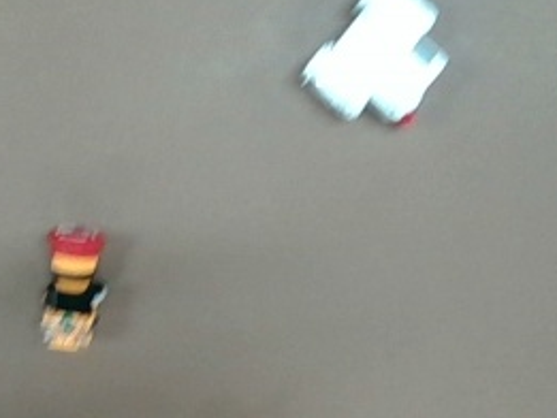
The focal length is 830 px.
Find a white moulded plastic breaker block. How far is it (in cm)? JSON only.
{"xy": [380, 65], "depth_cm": 50.4}
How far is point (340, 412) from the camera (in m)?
0.587
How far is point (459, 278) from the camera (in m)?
0.564
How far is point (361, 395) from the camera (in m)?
0.583
